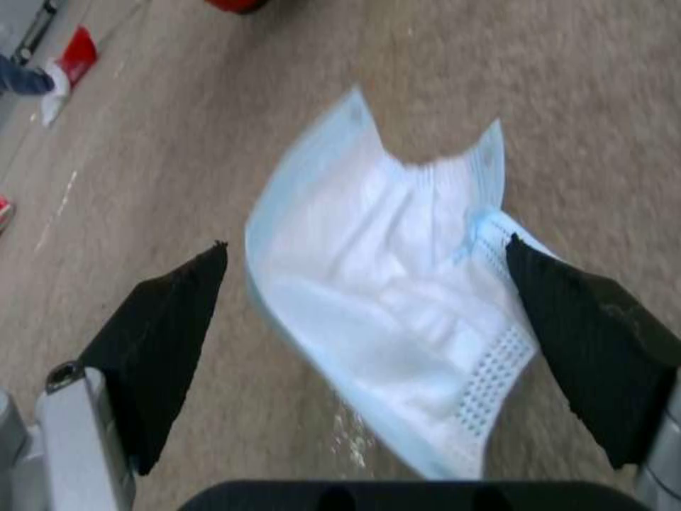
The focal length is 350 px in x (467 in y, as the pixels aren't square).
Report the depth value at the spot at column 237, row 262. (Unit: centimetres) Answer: I'd estimate 23.5 cm.
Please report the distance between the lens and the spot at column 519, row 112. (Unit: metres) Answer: Estimated at 0.157 m.
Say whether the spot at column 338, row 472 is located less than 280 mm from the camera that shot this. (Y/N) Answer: Y
